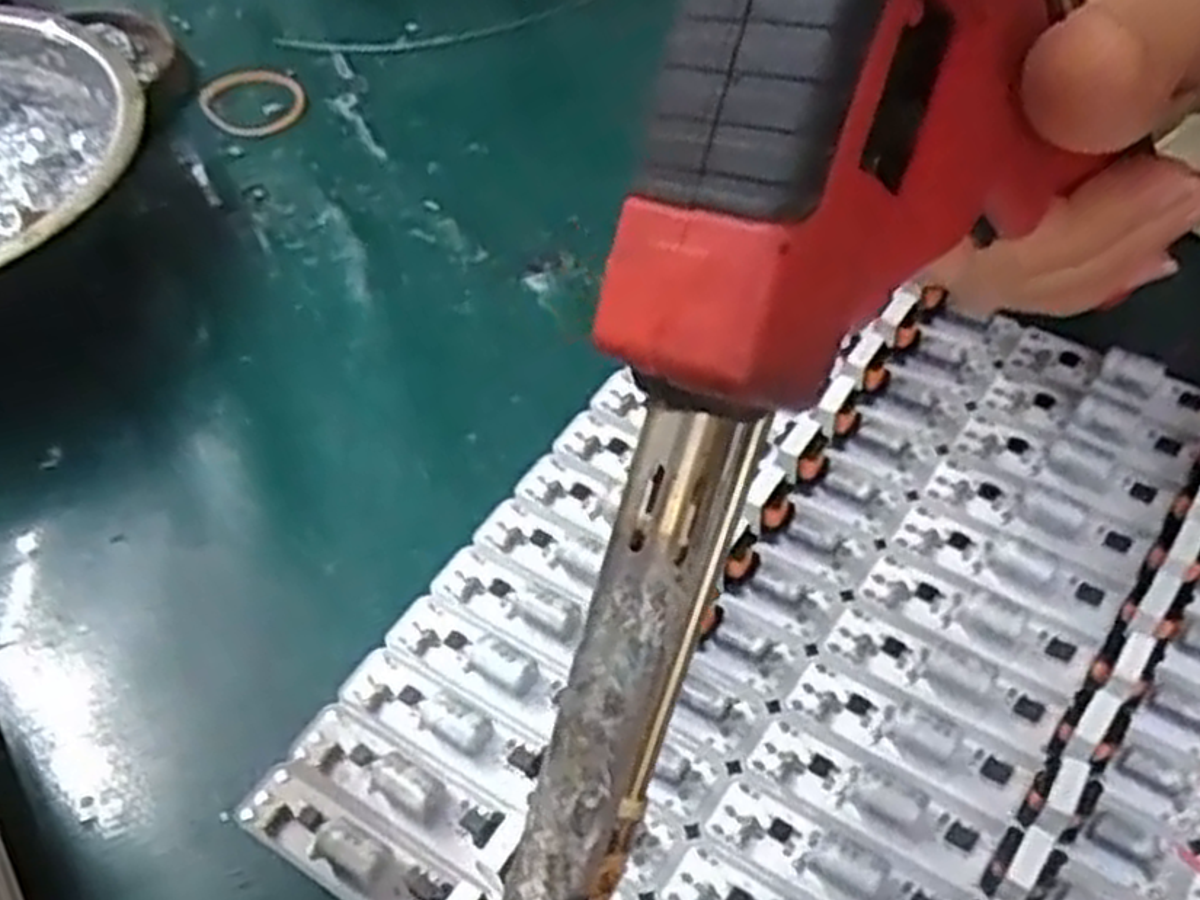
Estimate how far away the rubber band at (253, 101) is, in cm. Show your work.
Endpoints: (198, 105), (308, 105)
Actual span ≈ 3.4 cm
Apparent span = 308 - 198 = 110 px
Focal length ≈ 1150 px
Depth = focal length × actual span / apparent span = 1150 × 3.4 / 110 = 35.5 cm
